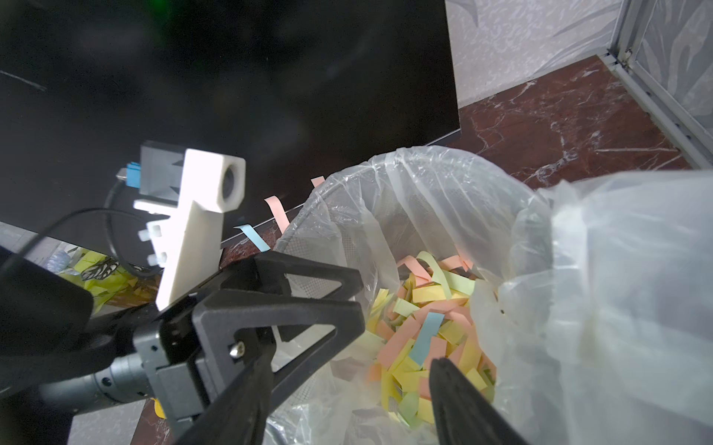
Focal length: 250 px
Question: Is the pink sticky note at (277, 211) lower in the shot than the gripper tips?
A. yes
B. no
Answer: B

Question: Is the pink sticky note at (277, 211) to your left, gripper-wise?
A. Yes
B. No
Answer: A

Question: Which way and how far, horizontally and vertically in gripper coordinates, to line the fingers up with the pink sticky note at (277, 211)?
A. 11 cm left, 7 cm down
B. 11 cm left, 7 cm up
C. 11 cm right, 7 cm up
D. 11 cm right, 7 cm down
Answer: A

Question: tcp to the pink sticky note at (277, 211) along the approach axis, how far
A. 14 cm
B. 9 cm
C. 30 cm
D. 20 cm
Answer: C

